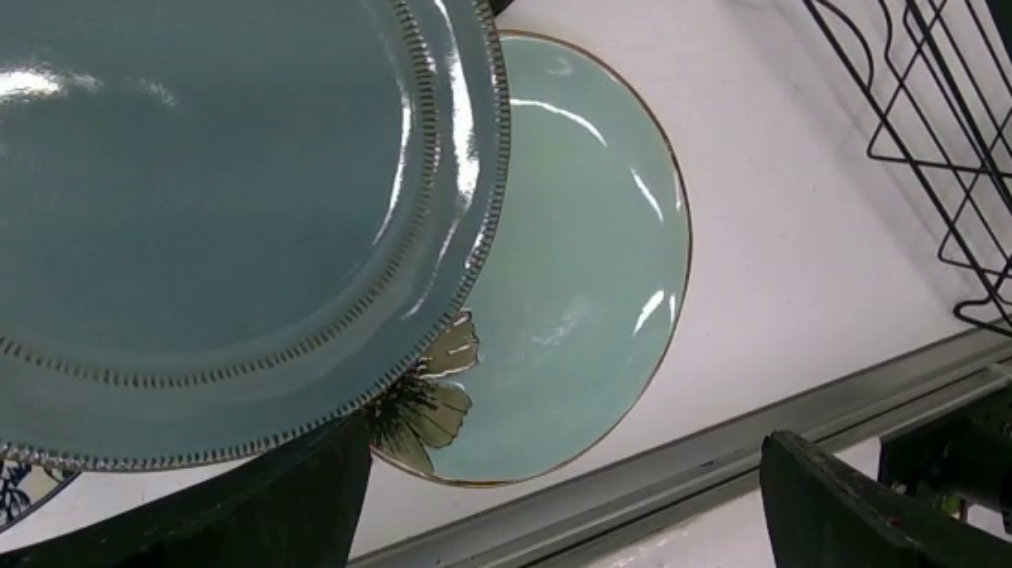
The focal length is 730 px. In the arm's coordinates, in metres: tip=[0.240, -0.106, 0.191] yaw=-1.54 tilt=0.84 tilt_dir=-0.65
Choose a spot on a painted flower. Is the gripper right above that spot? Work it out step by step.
Painted flower: pixel (415, 419)
Spot straight below the gripper: (348, 313)
Offset right in the image ~ 0.034 m
Offset up in the image ~ -0.057 m
Image right, in the arm's axes = (cos(yaw), sin(yaw)) = (cos(-1.54), sin(-1.54)) = (0.031, -1.000)
Image up, in the arm's axes = (-sin(yaw), cos(yaw)) = (1.000, 0.031)
Move = offset right * image right + offset up * image up = 0.034 * (0.031, -1.000) + (-0.057) * (1.000, 0.031) = (-0.056, -0.036) m
Target = tip + move = (0.240, -0.106) + (-0.056, -0.036) = (0.184, -0.142) m
Length of the move = sqrt((-0.056)**2 + (-0.036)**2) = 0.067 m
Lined up (within 0.02 m)? 0.067 >= 0.02, so no
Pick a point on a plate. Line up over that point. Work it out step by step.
Plate: pixel (559, 340)
Spot straight below the gripper: (348, 313)
Offset right in the image ~ 0.110 m
Offset up in the image ~ -0.031 m
Image right, in the arm's axes = (cos(yaw), sin(yaw)) = (cos(-1.54), sin(-1.54)) = (0.031, -1.000)
Image up, in the arm's axes = (-sin(yaw), cos(yaw)) = (1.000, 0.031)
Move = offset right * image right + offset up * image up = 0.110 * (0.031, -1.000) + (-0.031) * (1.000, 0.031) = (-0.028, -0.111) m
Target = tip + move = (0.240, -0.106) + (-0.028, -0.111) = (0.212, -0.217) m
Length of the move = sqrt((-0.028)**2 + (-0.111)**2) = 0.114 m
Lined up already (within 0.02 m)? 0.114 >= 0.02, so no
